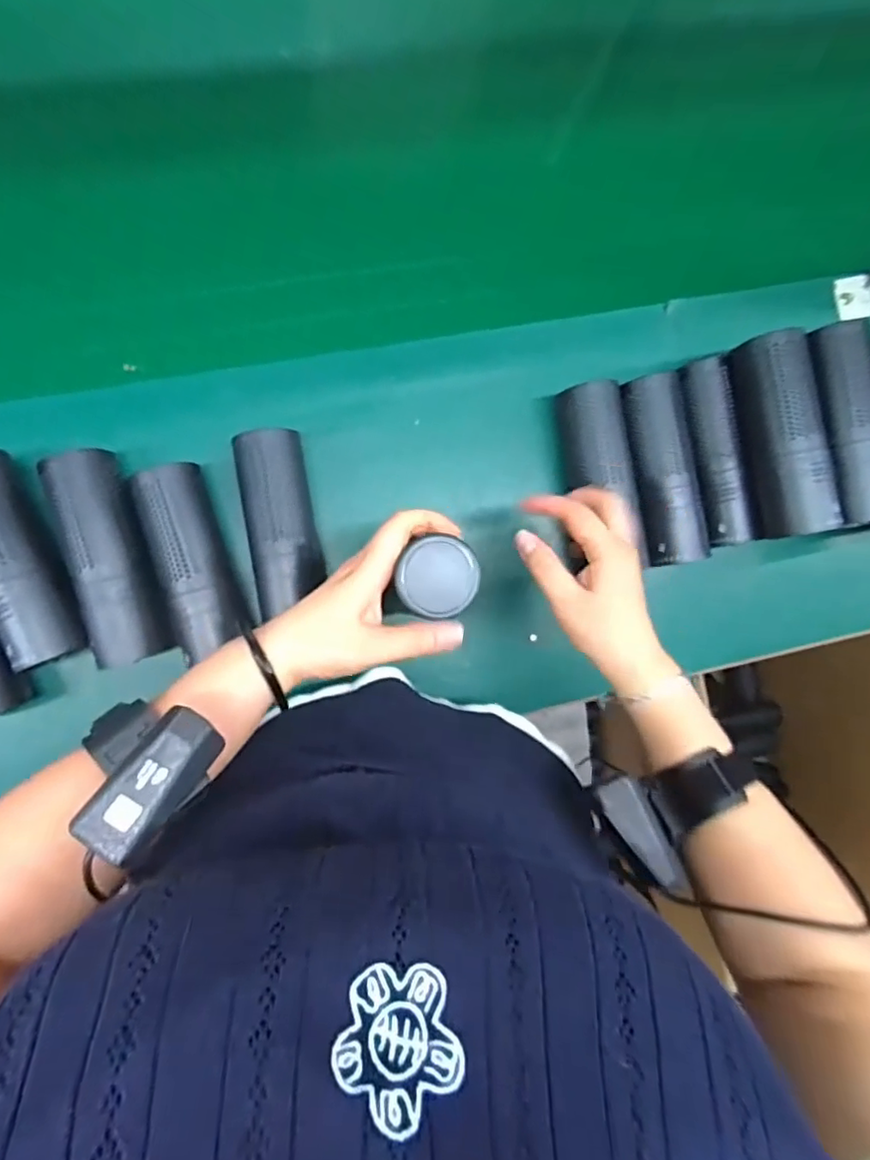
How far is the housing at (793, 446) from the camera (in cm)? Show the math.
Opposite edges: (764, 335), (804, 536)
Actual size ≈ 16.8 cm
Apparent size = √((804 - 764)² + (536 - 335)²) = 205 px
Focal length ≈ 610 px
Distance = focal length · actual size / apparent size = 610 · 16.8 / 205 = 50.0 cm
